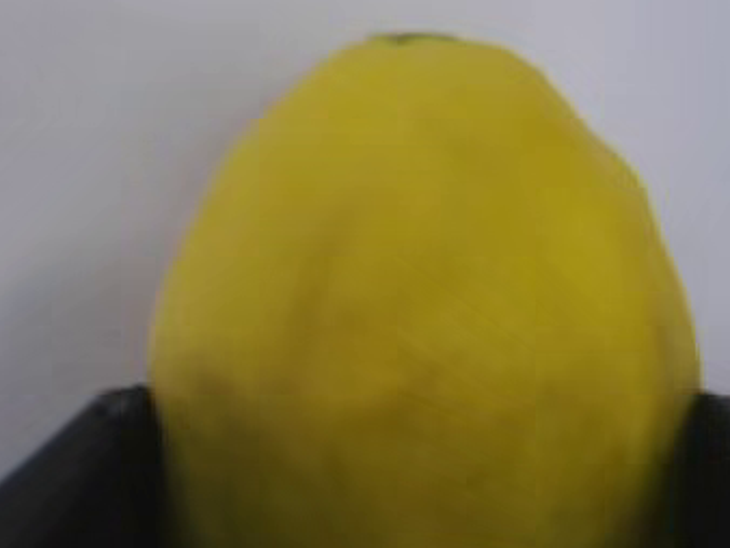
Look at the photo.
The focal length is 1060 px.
1. In this picture, how far from the camera is the lemon at pixel <420, 376>? (Unit: cm) Leave out the unit.
9.8
2. Find which of the point at <255, 445> and the point at <437, 11> lies farther from the camera.
point at <437, 11>
3. does the point at <281, 33> sit further than 31 cm away from the lens
(yes/no)
no
